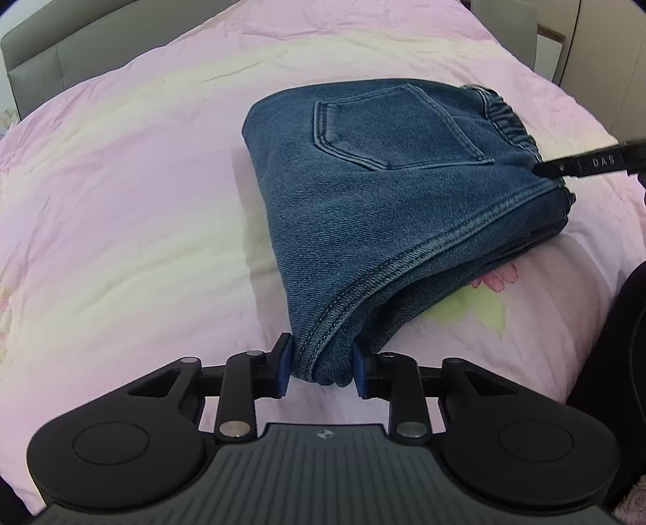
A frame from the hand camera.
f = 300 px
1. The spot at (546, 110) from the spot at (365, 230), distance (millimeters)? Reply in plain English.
Roughly 571 millimetres in a straight line.
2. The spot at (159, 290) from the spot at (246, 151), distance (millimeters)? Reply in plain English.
Roughly 184 millimetres in a straight line.
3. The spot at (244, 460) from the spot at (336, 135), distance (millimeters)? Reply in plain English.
Roughly 233 millimetres in a straight line.
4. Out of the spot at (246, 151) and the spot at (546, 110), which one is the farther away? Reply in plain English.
The spot at (546, 110) is further.
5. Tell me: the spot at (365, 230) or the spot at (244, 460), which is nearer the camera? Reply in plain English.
the spot at (244, 460)
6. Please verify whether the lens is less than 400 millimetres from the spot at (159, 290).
yes
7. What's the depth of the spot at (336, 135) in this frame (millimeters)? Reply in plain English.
About 228 millimetres.
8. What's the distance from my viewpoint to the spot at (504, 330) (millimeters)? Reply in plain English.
I'd estimate 193 millimetres.
